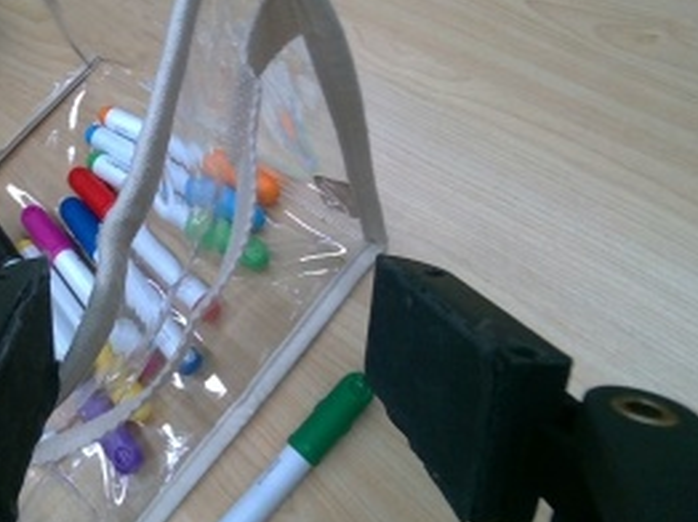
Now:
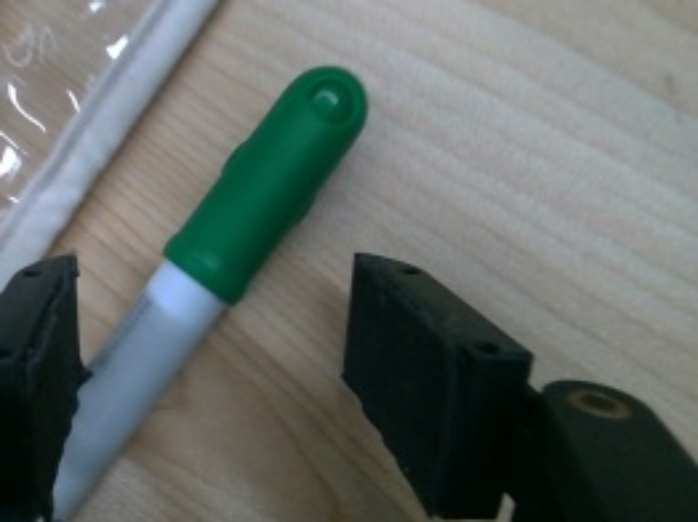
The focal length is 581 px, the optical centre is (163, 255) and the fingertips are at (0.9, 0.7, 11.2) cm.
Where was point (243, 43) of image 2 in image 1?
[328, 352]
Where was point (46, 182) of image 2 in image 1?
[239, 405]
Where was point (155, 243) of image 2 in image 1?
[284, 436]
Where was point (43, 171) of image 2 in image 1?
[239, 400]
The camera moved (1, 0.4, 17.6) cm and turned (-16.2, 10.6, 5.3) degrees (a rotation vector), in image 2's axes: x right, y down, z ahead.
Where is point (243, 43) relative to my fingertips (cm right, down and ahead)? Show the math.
Match in image 1: (328, 352)
Lens distortion: small
With the camera's turn undone = (328, 352) rotated by (16.2, -10.6, -5.3) degrees = (216, 176)
Shift in y = 176 - 43 = 133 px
Pixels from centre = 176 - 255 = -79 px
Depth = (focal length * move down - pixels from centre * move ahead) / shift = (581 * 0.4 - (-79) * 17.6) / 133 = (232.4 - (-1390.4)) / 133 = 1622.8 / 133 = 12.2 cm
Right of the camera = (x - centre x) * depth / focal length = (243 - 163) * 12.2 / 581 = 1.7 cm
Down from the camera = (y - centre y) * depth / focal length = (43 - 255) * 12.2 / 581 = -4.5 cm
From the fingertips = (right, down, depth) - fingertips = (1.7, -4.5, 12.2) - (0.9, 0.7, 11.2) = (0.8, -5.2, 1.0) cm
Between the fingers? no
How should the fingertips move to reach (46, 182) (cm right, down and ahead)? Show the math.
Match in image 1: (239, 405)
Lens distortion: small
With the camera's turn undone = (239, 405) rotated by (16.2, -10.6, -5.3) degrees = (135, 234)
Shift in x = 135 - 46 = 89 px
Pixels from centre = 135 - 163 = -28 px
Depth = (focal length * move right - pixels from centre * move ahead) / shift = (581 * 1 - (-28) * 17.6) / 89 = (581 - (-492.8)) / 89 = 1073.8 / 89 = 12.1 cm
Right of the camera = (x - centre x) * depth / focal length = (46 - 163) * 12.1 / 581 = -2.4 cm
Down from the camera = (y - centre y) * depth / focal length = (182 - 255) * 12.1 / 581 = -1.5 cm
From the fingertips = (right, down, depth) - fingertips = (-2.4, -1.5, 12.1) - (0.9, 0.7, 11.2) = (-3.3, -2.2, 0.9) cm
Between the fingers? no
